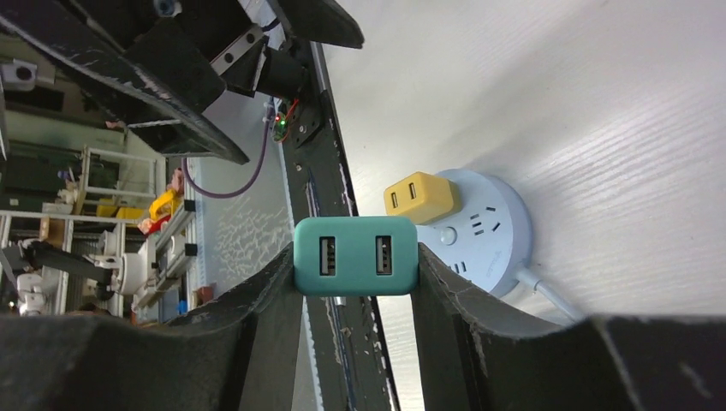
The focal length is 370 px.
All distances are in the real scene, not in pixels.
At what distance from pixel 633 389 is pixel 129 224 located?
4.25 metres

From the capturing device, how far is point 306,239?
11.8cm

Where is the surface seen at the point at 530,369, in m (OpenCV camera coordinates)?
(0.023, 0.022, 0.050)

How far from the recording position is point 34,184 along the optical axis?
4.02 m

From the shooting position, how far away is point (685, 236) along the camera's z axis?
0.21m

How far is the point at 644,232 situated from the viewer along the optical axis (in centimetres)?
22.1

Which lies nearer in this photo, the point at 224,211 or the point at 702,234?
the point at 702,234

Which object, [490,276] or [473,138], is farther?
[473,138]

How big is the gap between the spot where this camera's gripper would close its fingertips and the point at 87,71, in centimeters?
14.3

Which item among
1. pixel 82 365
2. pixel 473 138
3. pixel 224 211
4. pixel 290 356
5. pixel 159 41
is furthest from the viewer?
pixel 224 211

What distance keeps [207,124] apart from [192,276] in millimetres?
746

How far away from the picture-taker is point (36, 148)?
4.13m

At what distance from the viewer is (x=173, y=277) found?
0.89 m

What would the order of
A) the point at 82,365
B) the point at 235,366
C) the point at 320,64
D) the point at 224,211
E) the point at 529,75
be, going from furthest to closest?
the point at 224,211
the point at 320,64
the point at 529,75
the point at 235,366
the point at 82,365

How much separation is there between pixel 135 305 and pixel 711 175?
116.8 centimetres

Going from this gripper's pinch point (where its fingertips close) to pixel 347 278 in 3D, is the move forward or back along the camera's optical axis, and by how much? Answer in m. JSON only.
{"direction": "back", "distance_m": 0.033}

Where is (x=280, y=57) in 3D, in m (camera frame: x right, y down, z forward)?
(-0.108, -0.200, 0.494)

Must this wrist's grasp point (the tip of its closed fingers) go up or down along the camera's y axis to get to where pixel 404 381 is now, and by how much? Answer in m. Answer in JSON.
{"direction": "down", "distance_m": 0.147}

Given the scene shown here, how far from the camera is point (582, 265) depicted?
244 millimetres

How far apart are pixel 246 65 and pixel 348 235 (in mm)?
390

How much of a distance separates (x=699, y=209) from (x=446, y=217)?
150mm

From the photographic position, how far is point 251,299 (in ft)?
0.29

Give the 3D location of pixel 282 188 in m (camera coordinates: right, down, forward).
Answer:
(-0.116, -0.027, 0.551)

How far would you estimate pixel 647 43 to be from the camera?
23.0cm

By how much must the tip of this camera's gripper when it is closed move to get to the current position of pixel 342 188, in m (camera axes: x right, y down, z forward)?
(-0.020, -0.038, 0.296)

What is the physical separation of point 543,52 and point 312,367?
16.08 inches

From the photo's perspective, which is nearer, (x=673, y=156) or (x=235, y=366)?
(x=235, y=366)
